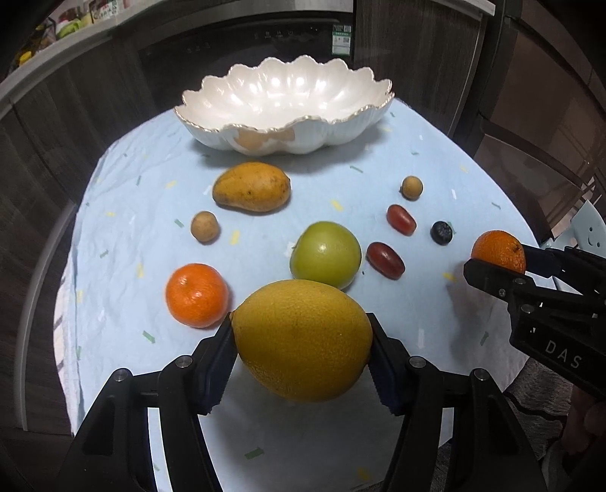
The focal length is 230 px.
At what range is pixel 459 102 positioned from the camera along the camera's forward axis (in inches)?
16.66

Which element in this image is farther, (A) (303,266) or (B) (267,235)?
(B) (267,235)

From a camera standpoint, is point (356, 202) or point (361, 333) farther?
point (356, 202)

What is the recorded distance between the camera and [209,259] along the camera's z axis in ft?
0.610

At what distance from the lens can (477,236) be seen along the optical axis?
18.6 centimetres

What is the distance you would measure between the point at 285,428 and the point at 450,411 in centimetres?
11.9

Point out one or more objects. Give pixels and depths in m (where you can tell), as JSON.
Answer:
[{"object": "small tan longan", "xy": [205, 226], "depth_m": 0.179}, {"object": "dark red grape", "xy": [385, 260], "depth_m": 0.164}, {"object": "mango", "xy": [252, 186], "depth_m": 0.185}, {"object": "big yellow lemon", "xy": [302, 339], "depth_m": 0.078}, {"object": "blueberry", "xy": [441, 232], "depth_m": 0.178}, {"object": "white scalloped bowl", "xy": [212, 128]}]

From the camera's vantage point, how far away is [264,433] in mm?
119

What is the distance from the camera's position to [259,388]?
13.5cm

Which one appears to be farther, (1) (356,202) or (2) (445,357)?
(1) (356,202)

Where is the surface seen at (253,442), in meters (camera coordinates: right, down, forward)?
(-0.030, 0.120, 0.115)

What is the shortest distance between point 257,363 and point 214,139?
0.210 meters

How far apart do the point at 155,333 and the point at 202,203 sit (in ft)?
0.441

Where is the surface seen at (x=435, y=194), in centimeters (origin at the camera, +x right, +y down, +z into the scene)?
(14.5, -6.8, 21.4)

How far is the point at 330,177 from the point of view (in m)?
0.230

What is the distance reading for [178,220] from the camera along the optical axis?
8.21 inches

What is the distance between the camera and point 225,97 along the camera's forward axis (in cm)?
29.2

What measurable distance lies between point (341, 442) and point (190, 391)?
0.111 meters
